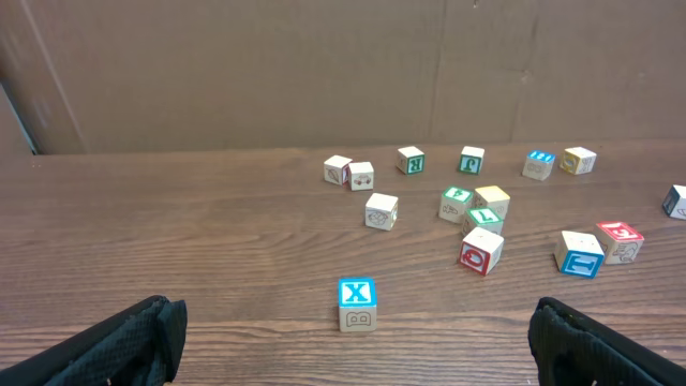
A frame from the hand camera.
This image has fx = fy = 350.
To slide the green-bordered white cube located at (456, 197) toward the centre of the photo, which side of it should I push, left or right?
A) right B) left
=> A
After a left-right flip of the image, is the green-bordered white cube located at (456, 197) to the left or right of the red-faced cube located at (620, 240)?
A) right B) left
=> A
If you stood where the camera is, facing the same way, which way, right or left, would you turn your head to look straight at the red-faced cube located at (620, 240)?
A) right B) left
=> A
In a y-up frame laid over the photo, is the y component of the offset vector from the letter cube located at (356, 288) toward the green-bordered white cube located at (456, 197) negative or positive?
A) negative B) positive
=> B
